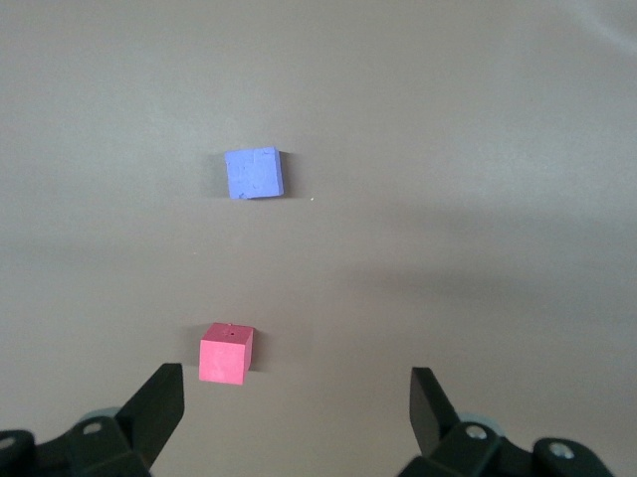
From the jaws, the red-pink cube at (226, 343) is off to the left as seen in the photo.
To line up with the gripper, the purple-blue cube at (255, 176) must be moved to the right in this image.
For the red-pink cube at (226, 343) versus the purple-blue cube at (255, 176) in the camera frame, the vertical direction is down.
